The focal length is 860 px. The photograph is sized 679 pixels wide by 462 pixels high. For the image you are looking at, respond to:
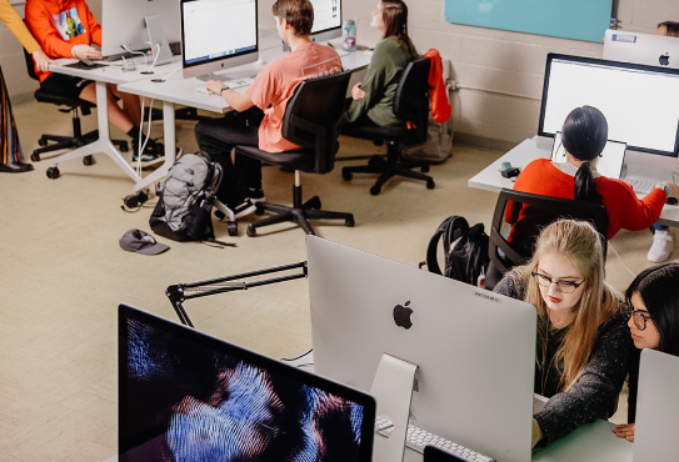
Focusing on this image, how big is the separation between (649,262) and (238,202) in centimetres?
216

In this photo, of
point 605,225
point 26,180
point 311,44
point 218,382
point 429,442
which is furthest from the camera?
point 26,180

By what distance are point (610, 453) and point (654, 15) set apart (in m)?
3.75

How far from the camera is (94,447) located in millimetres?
2814

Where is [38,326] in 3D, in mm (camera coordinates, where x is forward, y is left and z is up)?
(3534, 1236, -392)

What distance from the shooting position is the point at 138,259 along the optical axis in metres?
4.16

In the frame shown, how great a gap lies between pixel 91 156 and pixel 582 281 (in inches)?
160

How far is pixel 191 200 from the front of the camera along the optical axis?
171 inches

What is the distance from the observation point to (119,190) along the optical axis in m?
5.00

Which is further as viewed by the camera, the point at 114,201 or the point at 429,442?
the point at 114,201

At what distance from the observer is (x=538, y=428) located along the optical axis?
185 cm

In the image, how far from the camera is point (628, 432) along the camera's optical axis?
1.90 m

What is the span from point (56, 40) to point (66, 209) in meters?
1.04

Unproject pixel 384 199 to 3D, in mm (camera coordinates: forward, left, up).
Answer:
(4975, -261, 185)

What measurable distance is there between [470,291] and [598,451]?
0.56m

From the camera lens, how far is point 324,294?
1804mm

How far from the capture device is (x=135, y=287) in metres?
3.88

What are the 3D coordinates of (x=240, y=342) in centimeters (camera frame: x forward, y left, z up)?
(348, 40, -45)

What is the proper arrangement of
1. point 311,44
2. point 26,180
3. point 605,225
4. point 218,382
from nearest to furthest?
1. point 218,382
2. point 605,225
3. point 311,44
4. point 26,180

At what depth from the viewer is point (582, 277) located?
2042 millimetres

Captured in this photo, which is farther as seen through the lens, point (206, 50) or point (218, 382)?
point (206, 50)

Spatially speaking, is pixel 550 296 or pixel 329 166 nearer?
pixel 550 296

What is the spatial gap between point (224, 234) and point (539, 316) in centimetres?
265
